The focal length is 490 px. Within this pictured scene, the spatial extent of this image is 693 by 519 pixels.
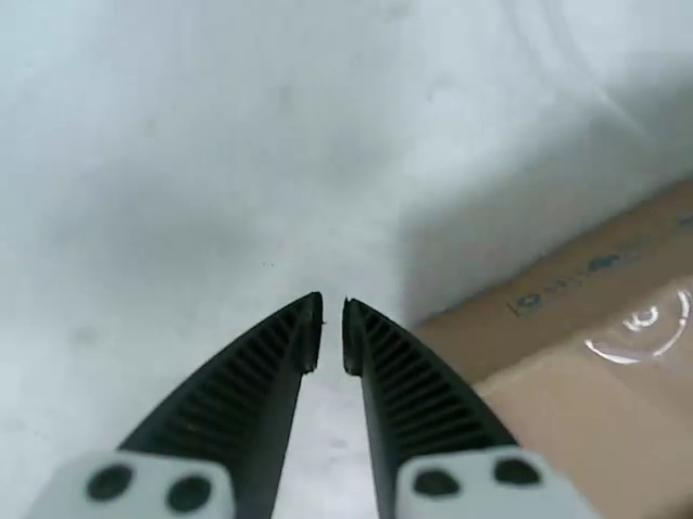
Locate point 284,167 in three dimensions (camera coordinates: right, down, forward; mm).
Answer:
(-20, -29, 155)

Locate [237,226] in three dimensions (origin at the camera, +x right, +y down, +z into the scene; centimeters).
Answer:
(-3.5, -1.1, 15.8)

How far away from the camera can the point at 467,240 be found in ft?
0.54

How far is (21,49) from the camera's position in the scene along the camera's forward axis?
0.14 m

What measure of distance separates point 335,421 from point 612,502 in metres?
0.13

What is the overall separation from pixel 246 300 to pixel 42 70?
0.09 meters

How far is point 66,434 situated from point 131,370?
1.31 inches

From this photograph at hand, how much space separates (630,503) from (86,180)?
0.25m

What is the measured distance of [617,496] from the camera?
0.683 ft

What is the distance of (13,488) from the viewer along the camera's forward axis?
0.17 meters

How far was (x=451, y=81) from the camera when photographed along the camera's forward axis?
15.9 cm

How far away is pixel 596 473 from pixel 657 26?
17.3 centimetres

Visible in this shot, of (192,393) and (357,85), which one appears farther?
(357,85)

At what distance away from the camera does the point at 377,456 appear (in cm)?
9.3

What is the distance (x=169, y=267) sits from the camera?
0.16m

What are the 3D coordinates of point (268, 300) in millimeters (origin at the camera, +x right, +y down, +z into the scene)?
(-26, 14, 164)

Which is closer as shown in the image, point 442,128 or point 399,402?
point 399,402

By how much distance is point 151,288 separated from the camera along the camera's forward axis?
0.526 ft

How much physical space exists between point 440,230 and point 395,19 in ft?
0.22

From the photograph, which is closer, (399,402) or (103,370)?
(399,402)

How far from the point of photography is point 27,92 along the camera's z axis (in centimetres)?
14.8
